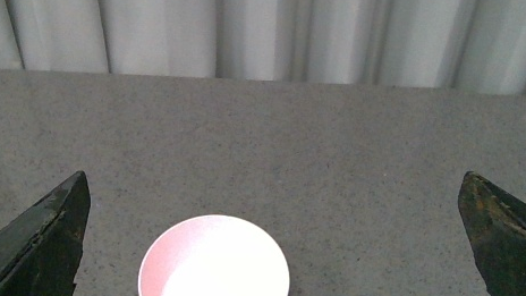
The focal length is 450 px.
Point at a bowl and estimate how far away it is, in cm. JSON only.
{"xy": [213, 281], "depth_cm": 40.7}
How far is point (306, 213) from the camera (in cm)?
48.0
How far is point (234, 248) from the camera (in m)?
0.418
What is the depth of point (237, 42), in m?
0.725
